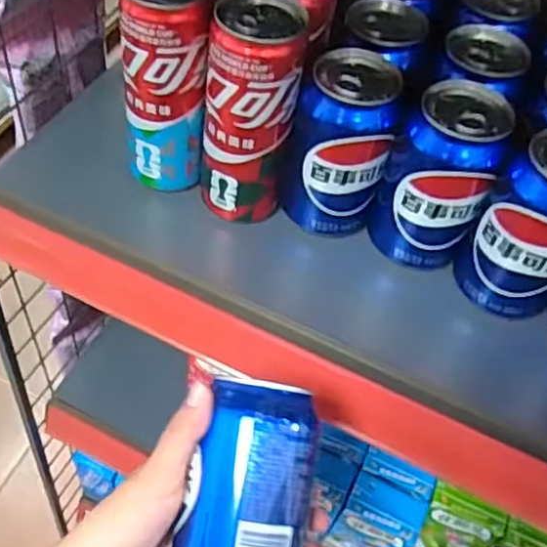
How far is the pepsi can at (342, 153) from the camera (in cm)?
43.9
